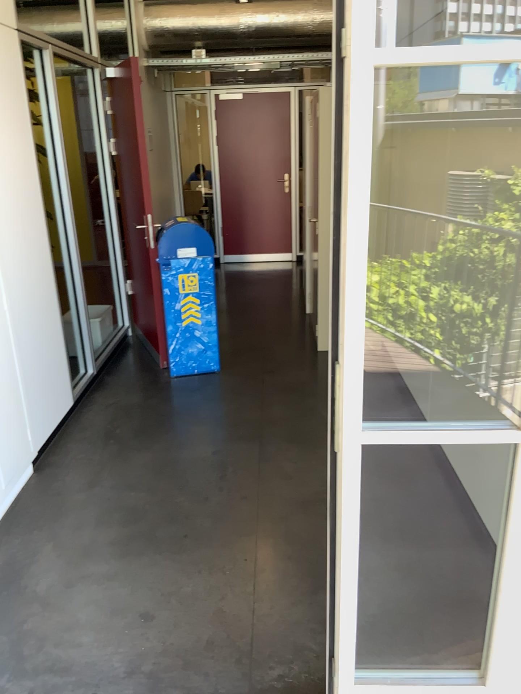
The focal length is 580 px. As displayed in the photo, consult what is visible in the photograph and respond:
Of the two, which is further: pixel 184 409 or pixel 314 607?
pixel 184 409

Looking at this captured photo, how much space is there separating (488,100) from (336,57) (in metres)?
1.41

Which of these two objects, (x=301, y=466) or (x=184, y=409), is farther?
(x=184, y=409)

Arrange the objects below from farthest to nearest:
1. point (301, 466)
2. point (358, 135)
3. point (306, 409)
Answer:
point (306, 409)
point (301, 466)
point (358, 135)

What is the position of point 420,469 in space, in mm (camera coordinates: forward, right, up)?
(2830, 786, -633)

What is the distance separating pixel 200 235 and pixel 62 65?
131cm

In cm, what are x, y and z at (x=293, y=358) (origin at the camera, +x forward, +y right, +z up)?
(435, 25, -14)

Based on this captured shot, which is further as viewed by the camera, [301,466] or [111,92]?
[111,92]

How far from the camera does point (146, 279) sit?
4.29 m

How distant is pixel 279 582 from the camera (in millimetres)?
2191

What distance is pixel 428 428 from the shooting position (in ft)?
4.25

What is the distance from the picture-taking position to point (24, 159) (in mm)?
2869

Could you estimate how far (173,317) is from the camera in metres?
4.04

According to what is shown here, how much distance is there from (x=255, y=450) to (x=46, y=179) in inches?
74.7

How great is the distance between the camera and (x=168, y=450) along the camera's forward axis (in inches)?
124

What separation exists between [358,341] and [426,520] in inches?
59.7

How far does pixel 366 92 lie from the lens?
1063 millimetres

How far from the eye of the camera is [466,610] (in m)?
2.04

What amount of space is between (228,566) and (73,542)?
0.68 metres

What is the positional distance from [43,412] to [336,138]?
248cm

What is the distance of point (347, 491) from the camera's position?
137cm

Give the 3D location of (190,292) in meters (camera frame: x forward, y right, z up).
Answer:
(3.95, -0.47, 0.32)

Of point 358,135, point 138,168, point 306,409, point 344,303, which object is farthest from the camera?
point 138,168
